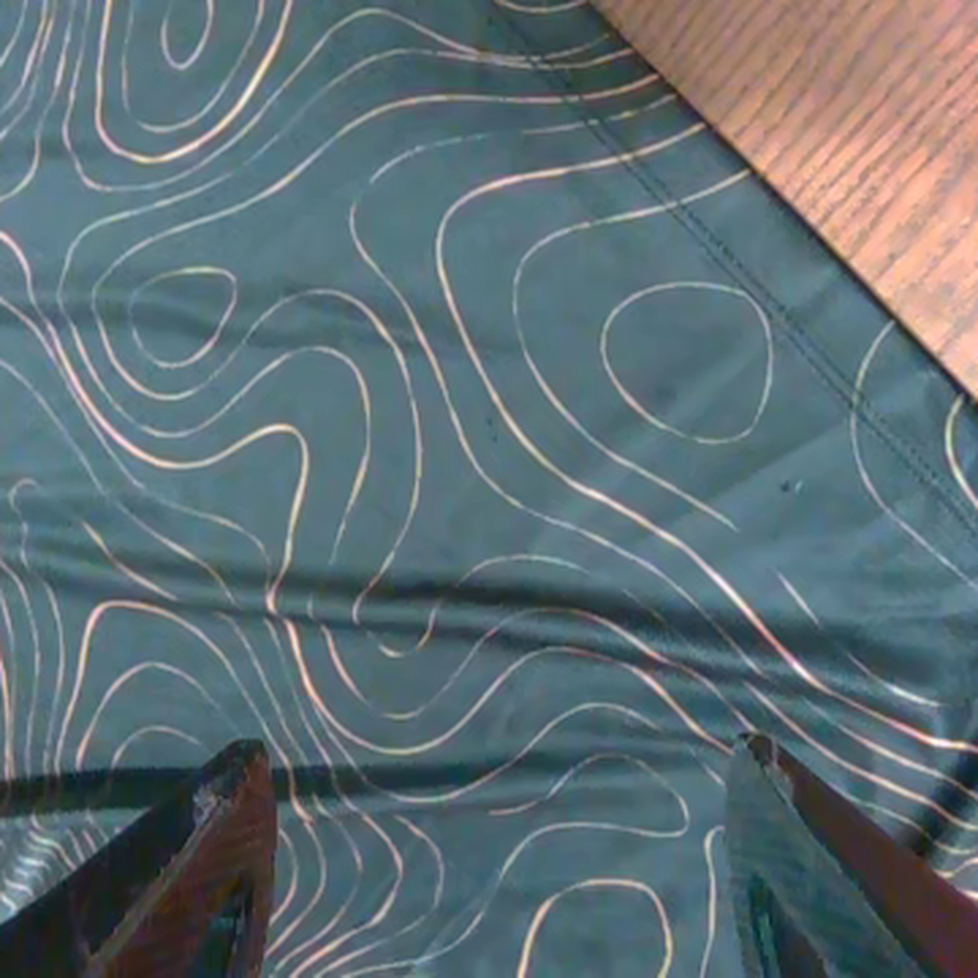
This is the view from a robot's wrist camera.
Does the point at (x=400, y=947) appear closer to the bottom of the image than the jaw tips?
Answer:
Yes.
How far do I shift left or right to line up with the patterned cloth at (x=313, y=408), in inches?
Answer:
Left: 2.2 inches.
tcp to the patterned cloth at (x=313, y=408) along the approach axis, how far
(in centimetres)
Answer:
Around 17.9 centimetres.
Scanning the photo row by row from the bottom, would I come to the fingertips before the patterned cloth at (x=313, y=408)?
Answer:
Yes.
